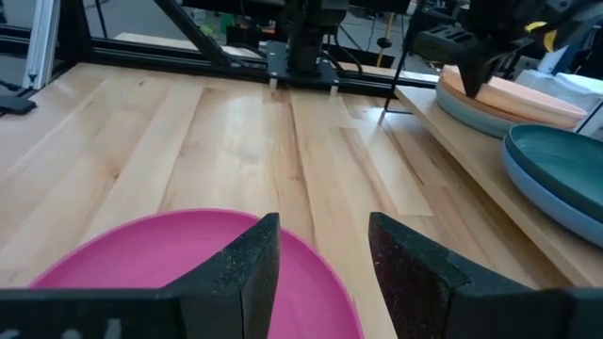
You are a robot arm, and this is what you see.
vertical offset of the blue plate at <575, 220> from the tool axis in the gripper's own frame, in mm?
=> Shift 61 millimetres down.
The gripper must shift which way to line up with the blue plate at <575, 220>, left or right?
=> Pretty sure it's right.
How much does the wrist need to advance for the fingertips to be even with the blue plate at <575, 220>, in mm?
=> Still 107 millimetres.
